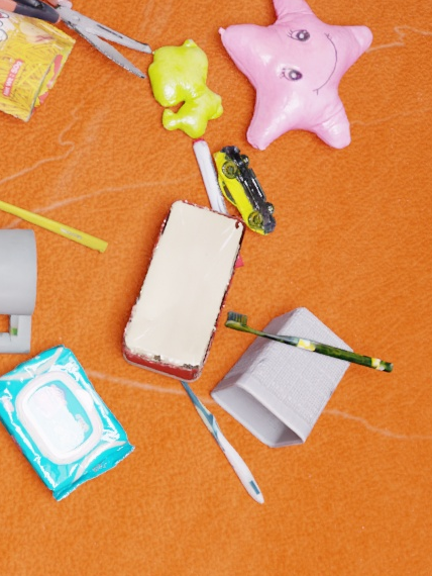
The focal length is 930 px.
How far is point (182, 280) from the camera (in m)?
0.885
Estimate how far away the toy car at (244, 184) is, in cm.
99.4
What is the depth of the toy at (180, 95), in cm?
100.1
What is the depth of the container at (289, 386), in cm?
94.7
